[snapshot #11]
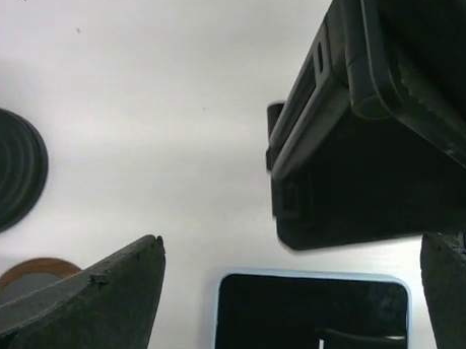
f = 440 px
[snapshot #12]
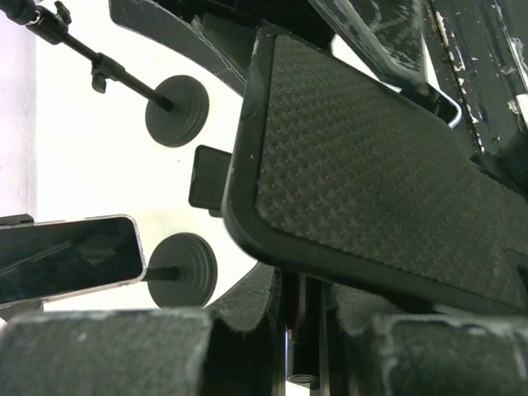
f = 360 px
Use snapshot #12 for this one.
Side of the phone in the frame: left.
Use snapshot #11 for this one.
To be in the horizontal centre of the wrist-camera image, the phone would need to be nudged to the left.
